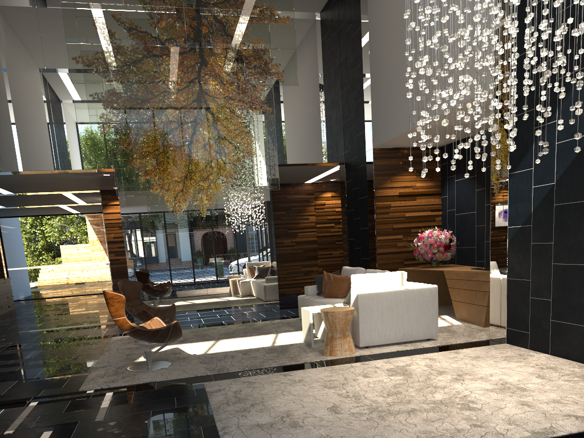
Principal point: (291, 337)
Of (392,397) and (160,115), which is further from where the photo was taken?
(160,115)

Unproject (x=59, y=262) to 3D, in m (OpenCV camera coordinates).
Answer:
(-8.09, -2.59, 17.07)

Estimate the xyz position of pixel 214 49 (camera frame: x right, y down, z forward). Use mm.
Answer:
(-1252, -4654, 7968)

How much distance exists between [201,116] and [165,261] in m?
2.62

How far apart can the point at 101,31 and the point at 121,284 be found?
3.96m

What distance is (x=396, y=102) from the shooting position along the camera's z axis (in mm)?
7450

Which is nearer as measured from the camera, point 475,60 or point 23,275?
point 475,60

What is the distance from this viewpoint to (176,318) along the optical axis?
9417 mm

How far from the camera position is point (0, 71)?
8.07 metres

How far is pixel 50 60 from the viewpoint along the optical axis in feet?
27.0

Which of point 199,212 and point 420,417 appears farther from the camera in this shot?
point 199,212

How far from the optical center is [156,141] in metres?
7.97

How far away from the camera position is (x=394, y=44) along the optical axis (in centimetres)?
731

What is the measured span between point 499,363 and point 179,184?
586cm

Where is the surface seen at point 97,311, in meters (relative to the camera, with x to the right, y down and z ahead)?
(-4.72, -0.63, 11.96)

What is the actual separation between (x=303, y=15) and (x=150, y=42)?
309cm

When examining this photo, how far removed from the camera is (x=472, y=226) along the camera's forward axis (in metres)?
8.08

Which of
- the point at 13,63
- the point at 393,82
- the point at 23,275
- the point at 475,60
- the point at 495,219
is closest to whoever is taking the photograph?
the point at 475,60

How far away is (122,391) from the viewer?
4.71 metres

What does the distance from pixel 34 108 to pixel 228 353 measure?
584cm

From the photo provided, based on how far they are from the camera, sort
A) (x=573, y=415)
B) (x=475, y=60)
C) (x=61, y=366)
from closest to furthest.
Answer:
(x=573, y=415) → (x=475, y=60) → (x=61, y=366)

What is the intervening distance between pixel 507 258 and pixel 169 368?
3.94 meters

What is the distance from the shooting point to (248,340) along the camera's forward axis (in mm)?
6798
